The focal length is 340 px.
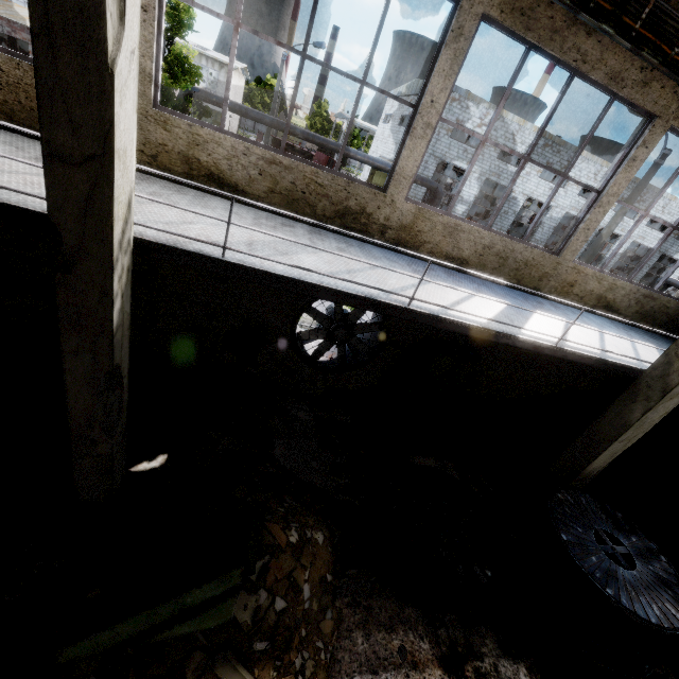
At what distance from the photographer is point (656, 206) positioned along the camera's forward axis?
31.8 meters

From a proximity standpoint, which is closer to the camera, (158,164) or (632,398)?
(158,164)

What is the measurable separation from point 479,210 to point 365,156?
32.8m

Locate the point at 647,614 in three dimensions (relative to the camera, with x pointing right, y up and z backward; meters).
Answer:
(4.09, -3.66, -4.51)

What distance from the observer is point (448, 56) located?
4984 mm

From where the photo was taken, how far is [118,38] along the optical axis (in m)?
2.29

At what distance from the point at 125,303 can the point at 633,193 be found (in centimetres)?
1522

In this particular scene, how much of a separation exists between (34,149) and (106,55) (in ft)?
11.4

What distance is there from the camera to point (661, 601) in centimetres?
477

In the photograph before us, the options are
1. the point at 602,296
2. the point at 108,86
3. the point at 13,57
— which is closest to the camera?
the point at 108,86

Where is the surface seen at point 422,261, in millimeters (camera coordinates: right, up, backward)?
(1650, 1545, -6727)

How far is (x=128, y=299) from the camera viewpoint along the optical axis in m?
3.61

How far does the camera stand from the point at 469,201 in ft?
95.2

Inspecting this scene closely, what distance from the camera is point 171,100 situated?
16.7 meters

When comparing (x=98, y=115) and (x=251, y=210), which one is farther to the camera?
(x=251, y=210)

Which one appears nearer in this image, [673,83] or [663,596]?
[663,596]

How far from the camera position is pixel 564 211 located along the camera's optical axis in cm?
3078

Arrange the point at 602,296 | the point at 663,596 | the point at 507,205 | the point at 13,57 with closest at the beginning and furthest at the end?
the point at 13,57 → the point at 663,596 → the point at 602,296 → the point at 507,205

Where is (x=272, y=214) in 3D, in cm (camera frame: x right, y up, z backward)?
(-115, 214, -582)

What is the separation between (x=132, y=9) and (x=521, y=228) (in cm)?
4340

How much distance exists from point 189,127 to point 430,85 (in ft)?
12.0

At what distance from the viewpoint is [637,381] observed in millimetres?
5648

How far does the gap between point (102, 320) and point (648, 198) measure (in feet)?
143
